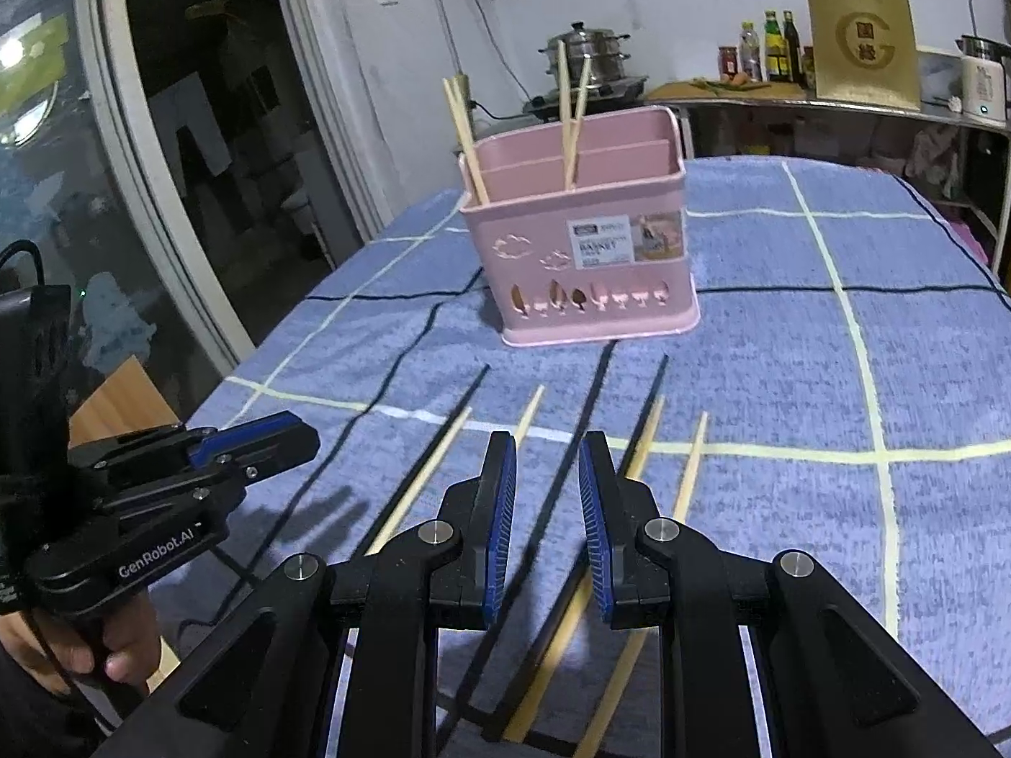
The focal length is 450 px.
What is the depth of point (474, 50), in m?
1.347
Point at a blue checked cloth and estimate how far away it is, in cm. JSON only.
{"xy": [892, 428], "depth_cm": 17.9}
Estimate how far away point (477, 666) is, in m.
0.148
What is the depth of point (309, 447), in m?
0.179
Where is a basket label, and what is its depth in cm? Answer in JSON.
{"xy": [608, 240], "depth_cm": 26.9}
